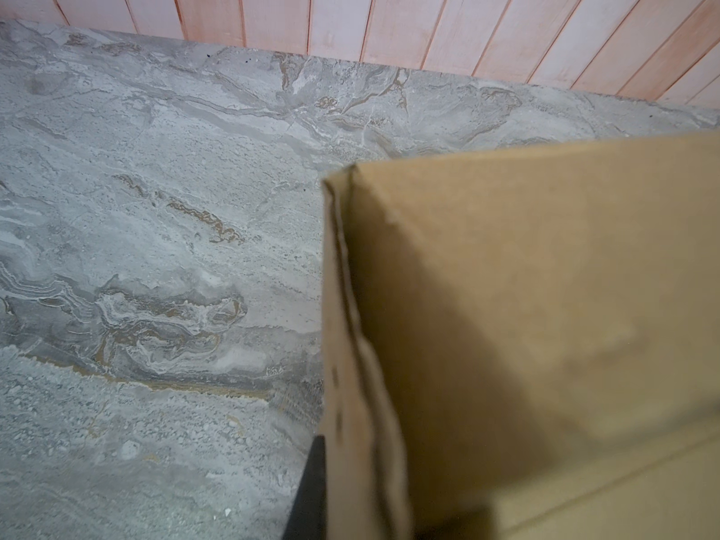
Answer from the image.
Q1. the depth at the spot at pixel (x=402, y=89)? Use m.
A1. Maybe 0.364 meters.

Q2. what is the distance from camera to the spot at pixel (x=497, y=102) minus the distance to the spot at pixel (x=178, y=109)
Use m.
A2. The spot at pixel (x=497, y=102) sits 0.106 meters further back.

Q3. Given the spot at pixel (x=205, y=236) and the spot at pixel (x=260, y=524), return the one farther from the camera.
A3. Looks like the spot at pixel (x=205, y=236).

Q4. Between the spot at pixel (x=205, y=236) and the spot at pixel (x=178, y=109), how far is it? Use m.
A4. Straight line: 0.139 meters.

Q5. which is nearer, the spot at pixel (x=244, y=399) or the spot at pixel (x=468, y=67)
A5. The spot at pixel (x=244, y=399).

